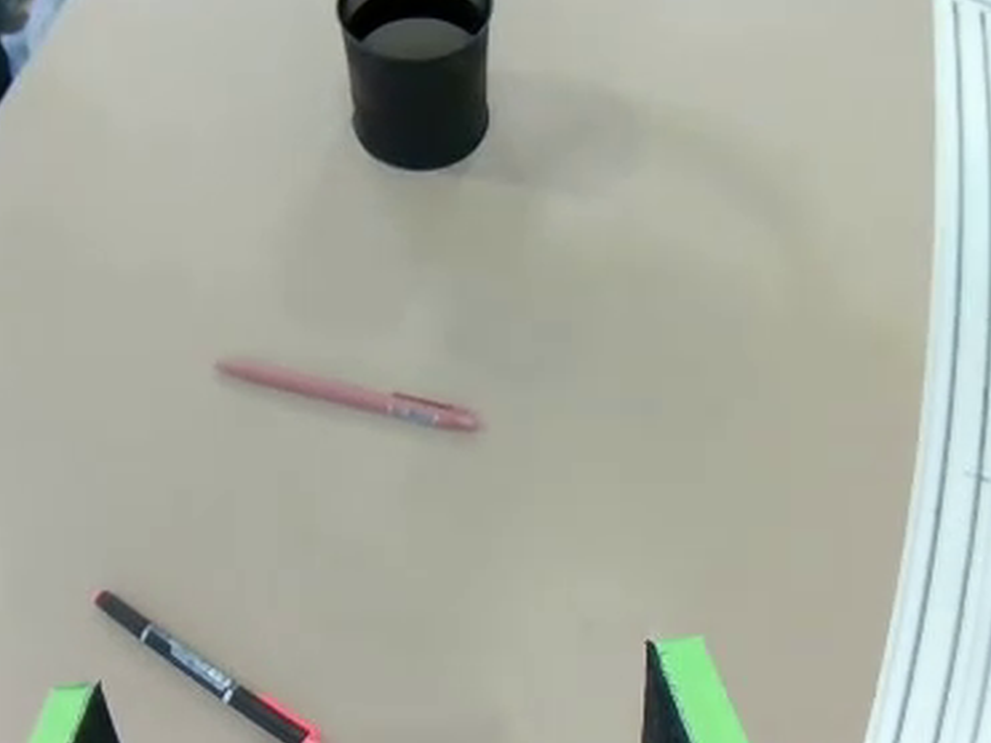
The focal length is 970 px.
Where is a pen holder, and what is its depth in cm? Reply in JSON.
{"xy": [412, 9], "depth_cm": 52.7}
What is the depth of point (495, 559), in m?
0.47
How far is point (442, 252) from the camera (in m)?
0.54
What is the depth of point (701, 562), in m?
0.47
